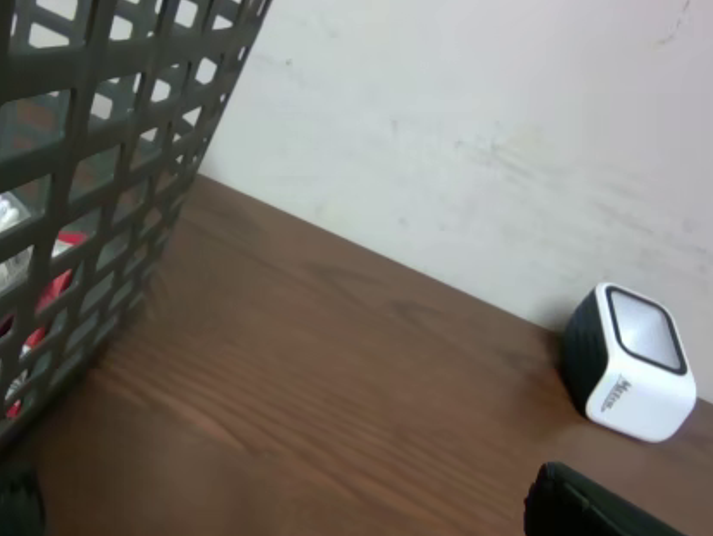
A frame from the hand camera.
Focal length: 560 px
Operator check: the gray basket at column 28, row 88 left or right of TCP?
Answer:
left
tcp to the gray basket along the approach axis, how far
[mm] No need to be exact.
Answer:
50
